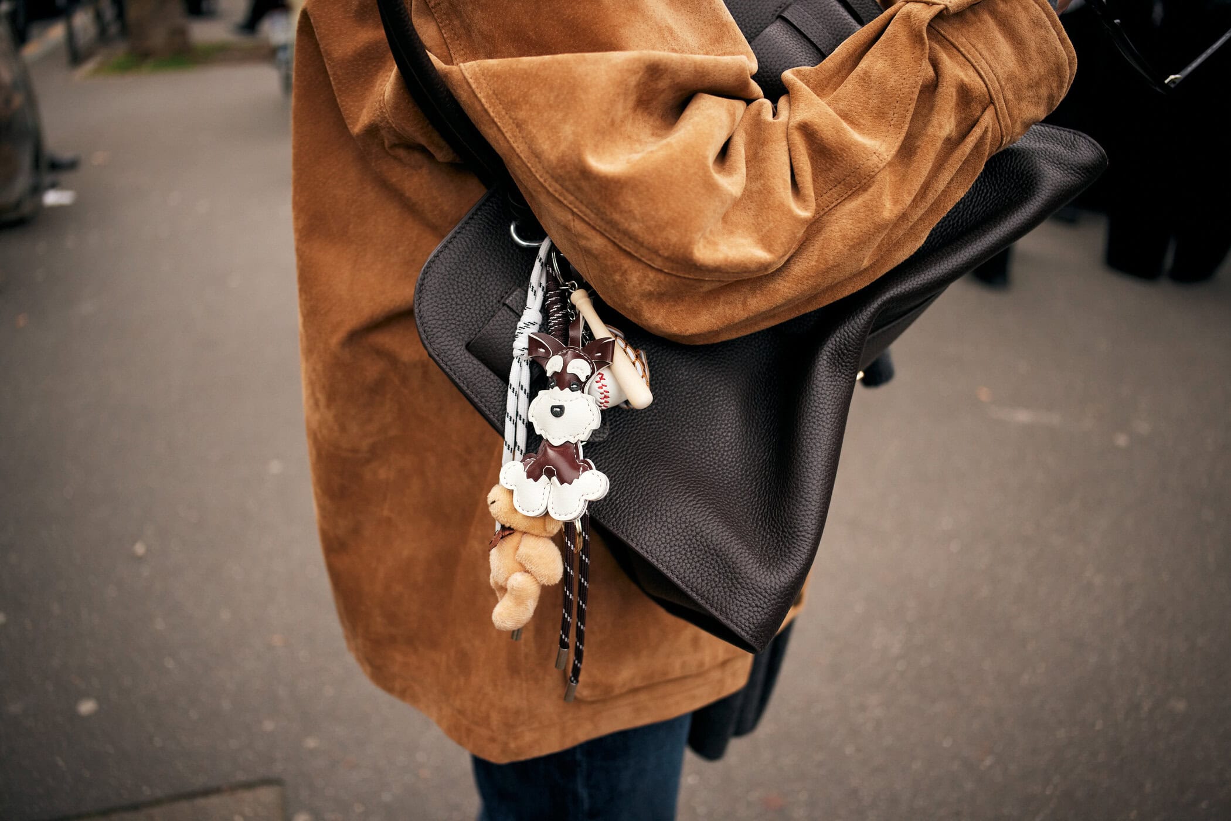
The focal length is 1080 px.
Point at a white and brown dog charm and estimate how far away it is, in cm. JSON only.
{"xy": [561, 430], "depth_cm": 59.9}
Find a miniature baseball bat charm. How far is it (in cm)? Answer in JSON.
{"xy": [621, 366], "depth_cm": 61.5}
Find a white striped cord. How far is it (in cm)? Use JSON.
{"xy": [522, 362], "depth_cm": 62.0}
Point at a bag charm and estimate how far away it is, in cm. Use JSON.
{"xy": [558, 454], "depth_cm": 59.9}
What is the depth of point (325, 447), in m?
0.783
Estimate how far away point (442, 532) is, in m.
0.806
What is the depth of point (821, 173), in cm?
59.6
